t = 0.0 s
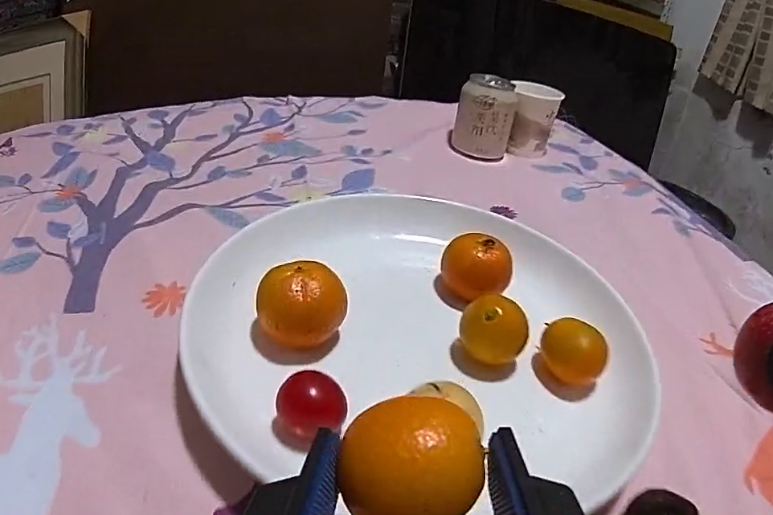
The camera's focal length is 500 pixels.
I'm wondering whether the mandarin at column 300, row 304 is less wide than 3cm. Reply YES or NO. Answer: NO
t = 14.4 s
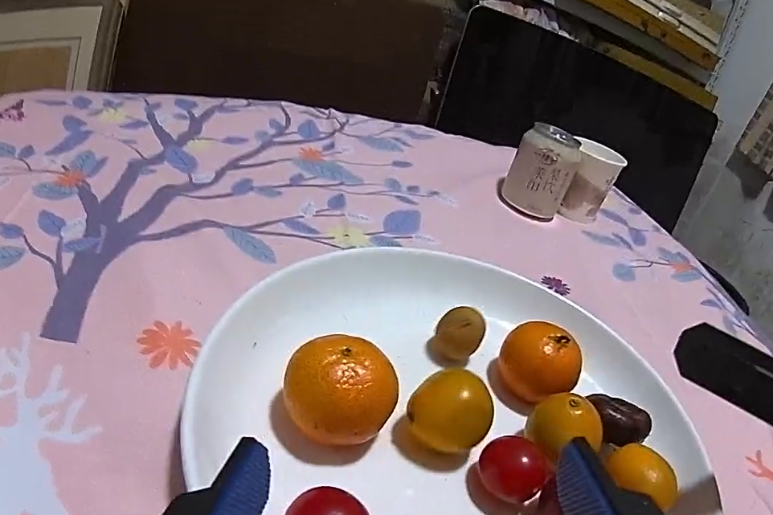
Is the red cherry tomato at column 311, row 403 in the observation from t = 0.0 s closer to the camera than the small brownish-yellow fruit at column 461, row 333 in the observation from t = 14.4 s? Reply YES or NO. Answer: YES
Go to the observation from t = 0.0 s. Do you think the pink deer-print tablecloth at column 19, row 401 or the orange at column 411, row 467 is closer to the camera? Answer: orange
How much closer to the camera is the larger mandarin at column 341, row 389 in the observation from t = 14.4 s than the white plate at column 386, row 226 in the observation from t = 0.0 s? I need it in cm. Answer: 16.0
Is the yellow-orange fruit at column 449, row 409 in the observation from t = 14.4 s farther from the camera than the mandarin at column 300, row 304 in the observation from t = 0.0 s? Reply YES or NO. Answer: NO
